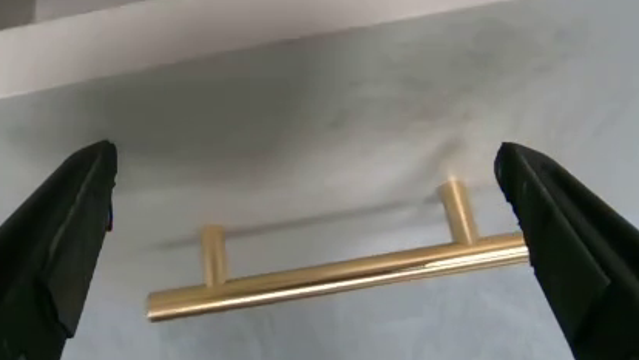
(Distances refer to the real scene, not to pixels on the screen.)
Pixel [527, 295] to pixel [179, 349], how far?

About 45.0 centimetres

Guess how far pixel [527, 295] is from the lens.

About 65.4 centimetres

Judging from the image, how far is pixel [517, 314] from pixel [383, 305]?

About 16.3 centimetres

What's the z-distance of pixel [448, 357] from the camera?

About 63.5 centimetres

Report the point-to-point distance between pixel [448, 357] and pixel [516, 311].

About 10.3 centimetres

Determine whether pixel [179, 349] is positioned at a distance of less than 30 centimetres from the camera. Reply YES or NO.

NO

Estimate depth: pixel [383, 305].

About 66.1 centimetres

